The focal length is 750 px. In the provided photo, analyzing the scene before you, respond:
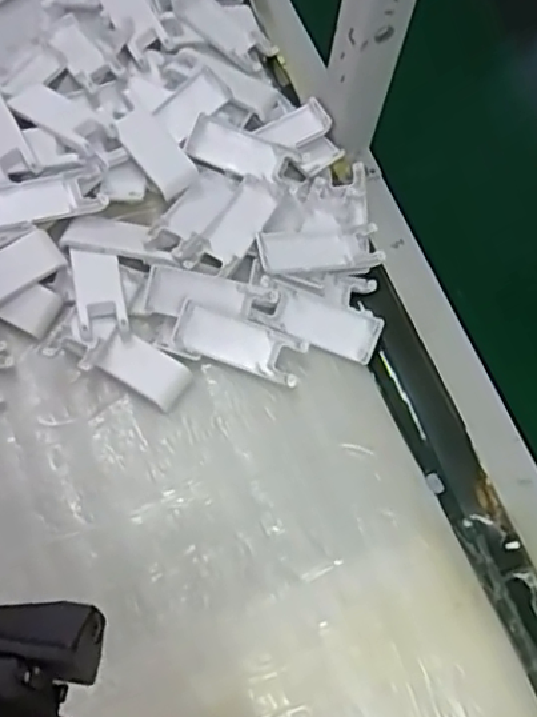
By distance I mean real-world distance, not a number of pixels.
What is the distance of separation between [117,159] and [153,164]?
0.107 ft

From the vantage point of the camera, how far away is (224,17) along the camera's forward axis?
723 mm

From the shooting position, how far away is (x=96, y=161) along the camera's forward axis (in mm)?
623

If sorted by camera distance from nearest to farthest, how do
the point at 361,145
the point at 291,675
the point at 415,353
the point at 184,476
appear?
the point at 291,675 < the point at 184,476 < the point at 415,353 < the point at 361,145

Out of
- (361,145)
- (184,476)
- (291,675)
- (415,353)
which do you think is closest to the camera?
(291,675)

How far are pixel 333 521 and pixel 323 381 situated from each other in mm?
112

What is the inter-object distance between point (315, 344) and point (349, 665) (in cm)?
24.1

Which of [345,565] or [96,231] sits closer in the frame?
[345,565]

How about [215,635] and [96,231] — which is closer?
[215,635]

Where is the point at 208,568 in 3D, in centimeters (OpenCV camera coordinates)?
(-4.4, 15.1, 54.1)

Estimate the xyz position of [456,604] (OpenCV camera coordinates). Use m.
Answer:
(0.133, 0.175, 0.542)

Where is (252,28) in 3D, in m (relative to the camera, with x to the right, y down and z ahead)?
(-0.016, -0.321, 0.725)

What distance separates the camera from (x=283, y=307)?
24.07 inches

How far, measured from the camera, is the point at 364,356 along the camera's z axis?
2.003 feet

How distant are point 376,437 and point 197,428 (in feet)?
0.47

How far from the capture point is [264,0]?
74.1cm

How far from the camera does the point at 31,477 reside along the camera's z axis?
0.55 meters

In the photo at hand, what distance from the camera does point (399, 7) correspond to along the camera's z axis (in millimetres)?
552

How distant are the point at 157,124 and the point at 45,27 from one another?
0.519ft

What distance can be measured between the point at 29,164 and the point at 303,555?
38.3 cm

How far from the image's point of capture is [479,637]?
53.1 centimetres

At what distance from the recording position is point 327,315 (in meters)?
0.61
